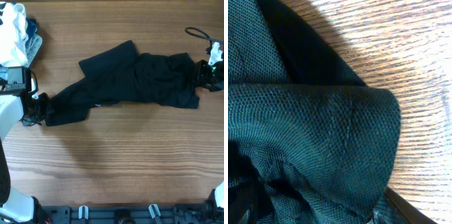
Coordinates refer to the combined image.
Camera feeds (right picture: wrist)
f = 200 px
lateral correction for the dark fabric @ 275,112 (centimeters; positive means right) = -1.2
